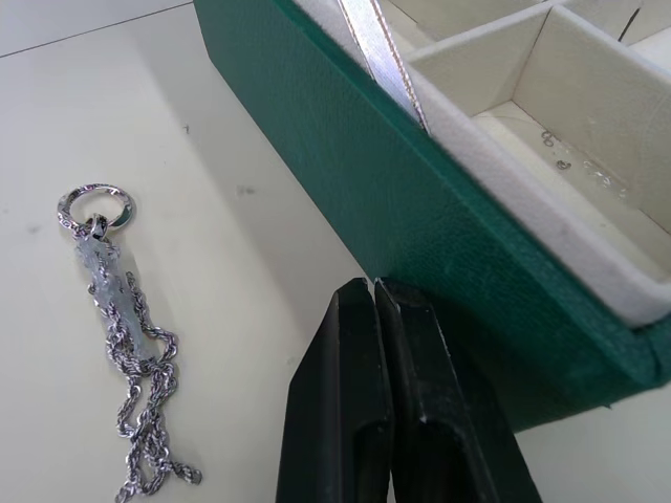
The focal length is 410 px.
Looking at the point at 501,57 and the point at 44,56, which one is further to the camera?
the point at 44,56

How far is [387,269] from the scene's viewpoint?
0.318 ft

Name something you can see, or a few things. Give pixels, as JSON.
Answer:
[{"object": "silver chain", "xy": [114, 313]}]

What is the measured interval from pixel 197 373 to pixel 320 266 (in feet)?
0.142

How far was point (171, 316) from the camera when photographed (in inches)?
4.44

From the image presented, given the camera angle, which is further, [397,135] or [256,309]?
[256,309]

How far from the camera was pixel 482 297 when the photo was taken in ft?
0.220

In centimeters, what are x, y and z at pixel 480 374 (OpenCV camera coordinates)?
(2.4, 2.1, 6.9)

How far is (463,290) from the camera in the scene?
70 millimetres

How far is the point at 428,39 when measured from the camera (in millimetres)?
176

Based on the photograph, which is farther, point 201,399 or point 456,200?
point 201,399

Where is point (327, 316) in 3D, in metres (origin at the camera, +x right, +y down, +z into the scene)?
(-0.001, 0.013, 0.081)

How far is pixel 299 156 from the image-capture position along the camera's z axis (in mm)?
123

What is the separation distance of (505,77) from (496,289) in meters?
0.109

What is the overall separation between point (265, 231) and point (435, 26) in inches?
4.67

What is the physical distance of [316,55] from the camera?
0.082 m

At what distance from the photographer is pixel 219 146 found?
0.482 feet

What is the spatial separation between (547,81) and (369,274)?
0.306ft
